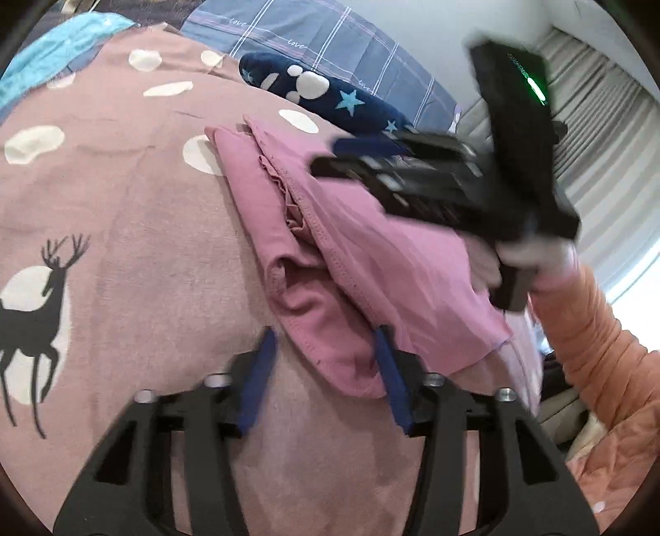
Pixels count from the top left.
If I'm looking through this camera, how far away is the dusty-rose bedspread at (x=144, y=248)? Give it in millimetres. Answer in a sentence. In this image, the depth of the dusty-rose bedspread at (x=144, y=248) is roughly 105 millimeters.
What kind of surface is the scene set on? It is set on a bed with a fabric cover.
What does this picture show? A pink piece of clothing or cloth lies on a bed with a patterned pink cover, while a person in a peach-coloured quilted sleeve holds a black gripper device over it and another gripper's two jaws show at the bottom edge.
